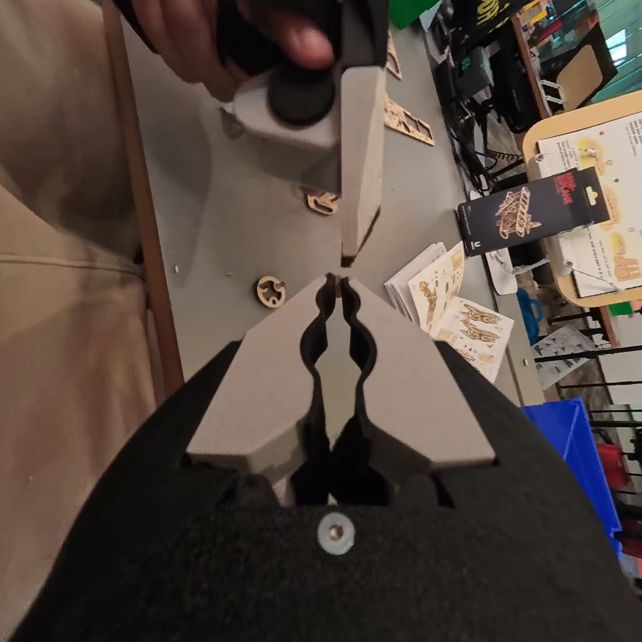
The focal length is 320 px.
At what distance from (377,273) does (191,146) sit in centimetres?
21.1

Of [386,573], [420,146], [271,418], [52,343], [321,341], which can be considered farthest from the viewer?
[420,146]

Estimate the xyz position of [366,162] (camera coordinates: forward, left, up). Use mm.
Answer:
(116, -18, 59)

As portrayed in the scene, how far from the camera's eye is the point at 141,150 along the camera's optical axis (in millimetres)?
207

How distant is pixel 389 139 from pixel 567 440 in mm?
453

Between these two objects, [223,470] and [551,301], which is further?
[551,301]

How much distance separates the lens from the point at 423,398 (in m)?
0.076

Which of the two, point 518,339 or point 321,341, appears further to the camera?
point 518,339

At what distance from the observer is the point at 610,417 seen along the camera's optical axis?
4246 millimetres

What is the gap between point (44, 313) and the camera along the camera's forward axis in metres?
0.171

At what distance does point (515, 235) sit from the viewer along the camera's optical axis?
0.506 m

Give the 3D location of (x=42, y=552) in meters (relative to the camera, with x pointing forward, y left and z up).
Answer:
(0.162, 0.129, -0.108)

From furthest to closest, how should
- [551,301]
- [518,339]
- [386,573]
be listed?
[551,301] > [518,339] > [386,573]

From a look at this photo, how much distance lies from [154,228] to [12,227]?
0.203 ft

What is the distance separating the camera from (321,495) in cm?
23.7

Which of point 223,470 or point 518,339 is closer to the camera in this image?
point 223,470

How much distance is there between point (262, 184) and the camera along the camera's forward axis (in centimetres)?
26.7

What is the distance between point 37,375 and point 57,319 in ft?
0.094

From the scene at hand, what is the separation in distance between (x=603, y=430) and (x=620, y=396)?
0.835m

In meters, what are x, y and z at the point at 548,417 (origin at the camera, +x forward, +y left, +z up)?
(0.440, -0.329, -0.139)

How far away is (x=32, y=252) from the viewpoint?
0.564 ft

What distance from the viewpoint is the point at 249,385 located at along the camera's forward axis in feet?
0.271

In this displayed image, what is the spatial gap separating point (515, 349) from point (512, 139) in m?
4.881
